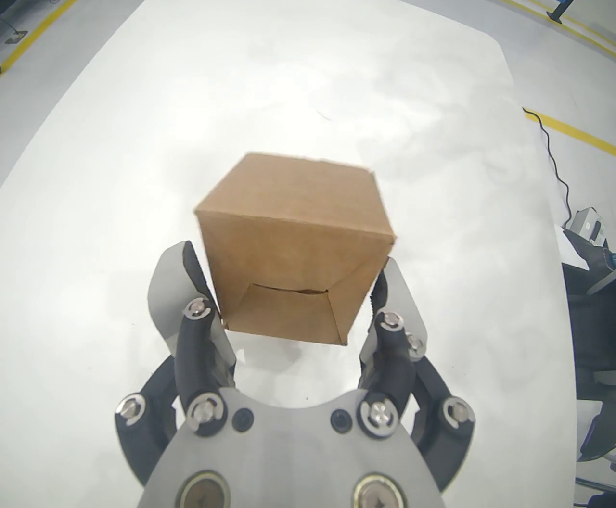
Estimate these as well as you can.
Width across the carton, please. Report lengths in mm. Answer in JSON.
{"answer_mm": 71}
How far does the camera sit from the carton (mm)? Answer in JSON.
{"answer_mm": 85}
